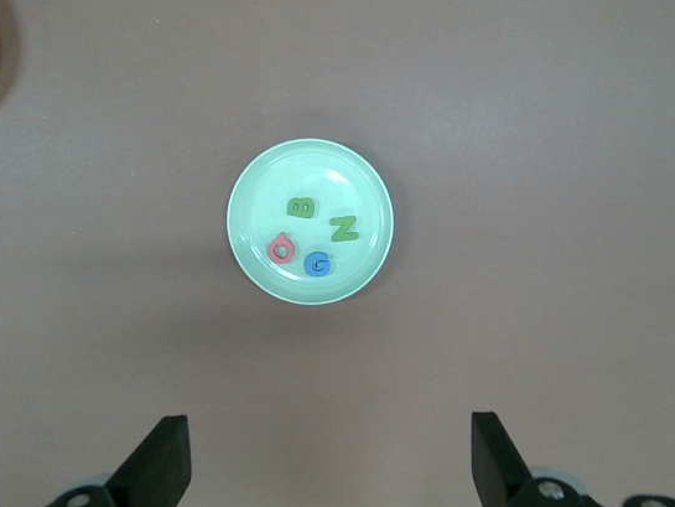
Can you estimate how wide the mint green plate actually is?
A. 410 mm
B. 197 mm
C. 95 mm
B. 197 mm
